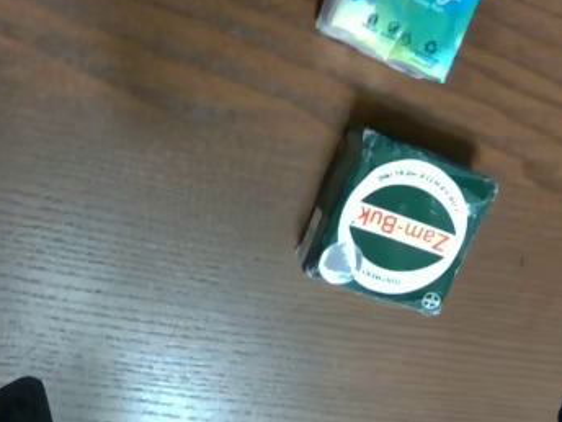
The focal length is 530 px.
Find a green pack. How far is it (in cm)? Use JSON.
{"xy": [404, 202], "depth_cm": 20.6}
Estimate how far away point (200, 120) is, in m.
0.208
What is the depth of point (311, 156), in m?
0.222
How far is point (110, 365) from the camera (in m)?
0.223
